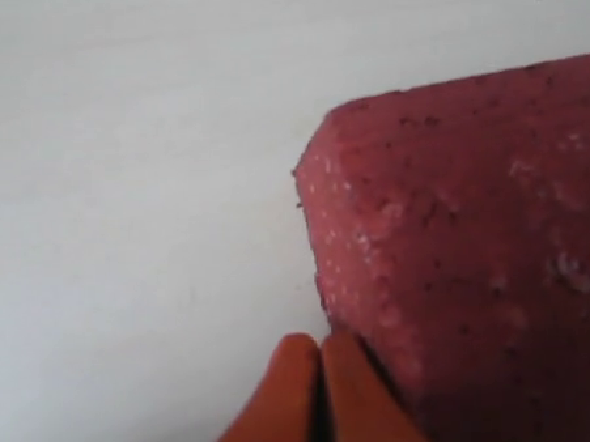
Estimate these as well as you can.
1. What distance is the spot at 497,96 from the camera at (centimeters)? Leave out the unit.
10.8
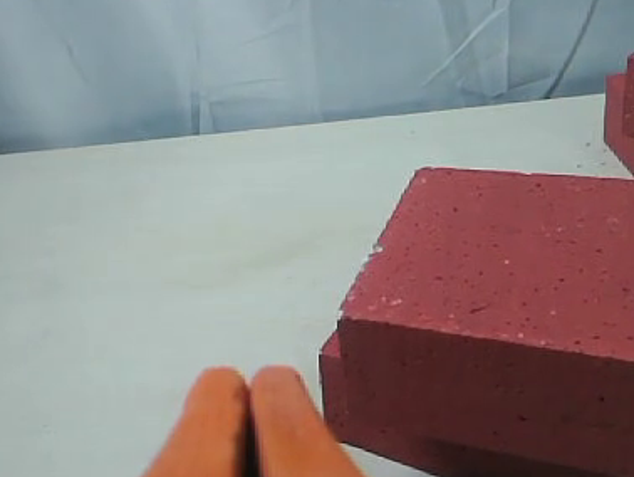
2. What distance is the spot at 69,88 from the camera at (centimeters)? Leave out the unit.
72.0
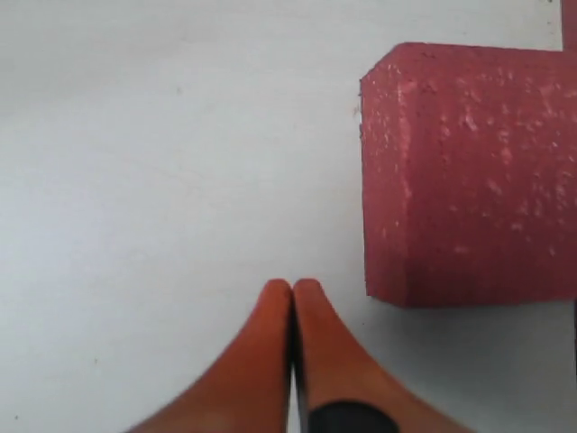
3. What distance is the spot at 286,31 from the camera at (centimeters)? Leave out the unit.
24.1
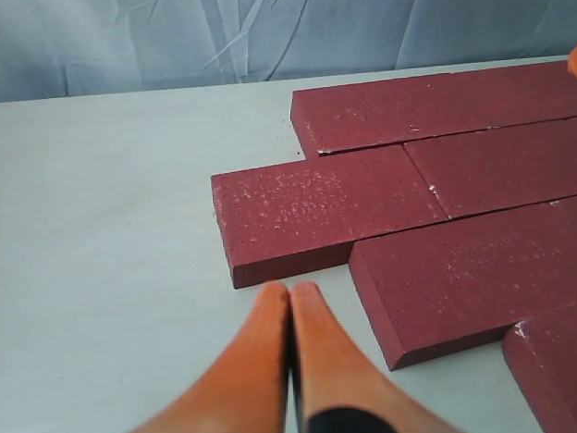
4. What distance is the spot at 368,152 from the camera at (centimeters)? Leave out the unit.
54.9
